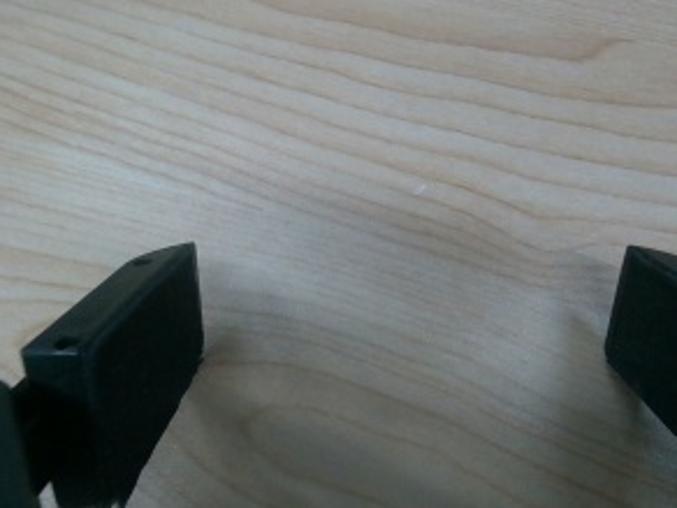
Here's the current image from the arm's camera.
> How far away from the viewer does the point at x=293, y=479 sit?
94 millimeters
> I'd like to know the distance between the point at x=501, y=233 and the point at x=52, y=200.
107 millimeters
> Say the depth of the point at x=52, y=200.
124 millimeters
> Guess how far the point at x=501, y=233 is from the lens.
113 millimeters
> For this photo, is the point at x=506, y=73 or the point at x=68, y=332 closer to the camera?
the point at x=68, y=332
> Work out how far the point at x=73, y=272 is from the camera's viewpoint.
115 millimeters
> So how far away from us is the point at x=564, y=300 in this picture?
105 millimeters
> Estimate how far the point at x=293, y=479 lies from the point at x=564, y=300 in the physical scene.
66 millimeters
